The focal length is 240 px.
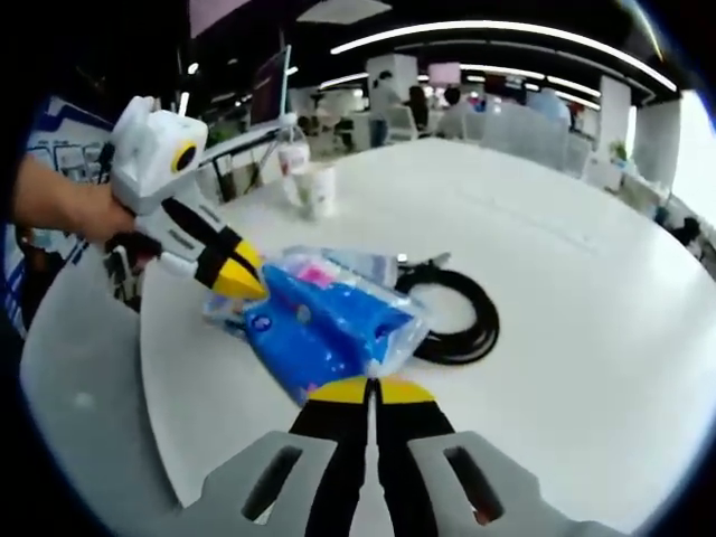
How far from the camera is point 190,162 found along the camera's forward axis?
0.434 feet

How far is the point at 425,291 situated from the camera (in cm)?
23.4

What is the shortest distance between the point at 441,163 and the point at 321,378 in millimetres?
627

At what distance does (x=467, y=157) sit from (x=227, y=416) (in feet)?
2.751

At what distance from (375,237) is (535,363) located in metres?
0.243

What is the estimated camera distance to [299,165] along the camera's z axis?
37.7cm

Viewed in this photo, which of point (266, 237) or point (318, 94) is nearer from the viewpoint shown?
point (266, 237)

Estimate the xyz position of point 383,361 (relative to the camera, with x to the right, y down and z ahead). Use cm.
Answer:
(0.9, 5.6, 14.2)

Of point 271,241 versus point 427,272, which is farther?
point 271,241

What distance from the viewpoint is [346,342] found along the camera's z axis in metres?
0.156

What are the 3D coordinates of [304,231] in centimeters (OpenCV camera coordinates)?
(-9.7, -6.3, 34.9)

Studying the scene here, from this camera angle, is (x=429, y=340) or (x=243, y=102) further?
(x=243, y=102)

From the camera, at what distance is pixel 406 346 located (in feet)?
0.521

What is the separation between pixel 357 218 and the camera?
0.365 m

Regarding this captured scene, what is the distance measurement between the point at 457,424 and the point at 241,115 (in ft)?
19.749

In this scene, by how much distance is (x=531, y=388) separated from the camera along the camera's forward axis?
13.9 centimetres

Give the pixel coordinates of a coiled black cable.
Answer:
(459, 314)

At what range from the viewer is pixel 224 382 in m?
0.165
